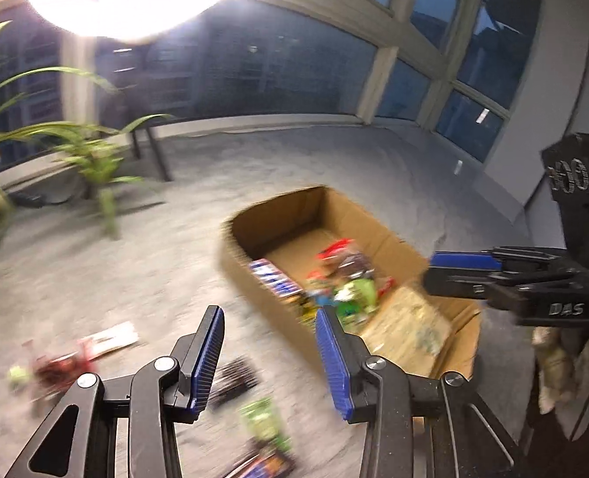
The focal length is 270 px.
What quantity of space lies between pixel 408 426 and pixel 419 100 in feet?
5.192

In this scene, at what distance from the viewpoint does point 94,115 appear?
316mm

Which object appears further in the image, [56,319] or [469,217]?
[469,217]

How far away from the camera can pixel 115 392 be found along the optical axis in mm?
59

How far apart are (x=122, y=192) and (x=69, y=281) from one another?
0.537 ft

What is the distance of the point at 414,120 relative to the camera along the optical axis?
1.343 meters

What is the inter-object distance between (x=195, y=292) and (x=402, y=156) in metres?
0.746

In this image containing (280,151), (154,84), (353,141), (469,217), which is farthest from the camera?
(353,141)

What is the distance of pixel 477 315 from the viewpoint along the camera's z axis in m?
0.245

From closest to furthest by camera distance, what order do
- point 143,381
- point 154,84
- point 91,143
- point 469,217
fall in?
point 143,381 < point 91,143 < point 154,84 < point 469,217

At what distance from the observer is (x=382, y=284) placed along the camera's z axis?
302 mm

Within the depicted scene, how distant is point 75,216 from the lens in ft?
0.868

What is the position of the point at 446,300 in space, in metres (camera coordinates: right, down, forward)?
(0.178, 0.070, 0.273)

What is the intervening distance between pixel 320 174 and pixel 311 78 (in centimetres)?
36.1

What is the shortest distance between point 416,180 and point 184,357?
2.303 feet

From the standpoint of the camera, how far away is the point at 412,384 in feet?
0.225

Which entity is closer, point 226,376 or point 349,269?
point 226,376

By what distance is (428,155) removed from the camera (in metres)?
0.905

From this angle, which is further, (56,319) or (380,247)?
(380,247)

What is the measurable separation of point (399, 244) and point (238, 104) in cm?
48.6

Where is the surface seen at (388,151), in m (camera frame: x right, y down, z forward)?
(0.293, -0.268, 0.761)

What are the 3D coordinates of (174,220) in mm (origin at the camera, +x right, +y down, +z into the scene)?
(-149, -24, 313)

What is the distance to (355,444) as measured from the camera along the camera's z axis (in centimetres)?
17.8
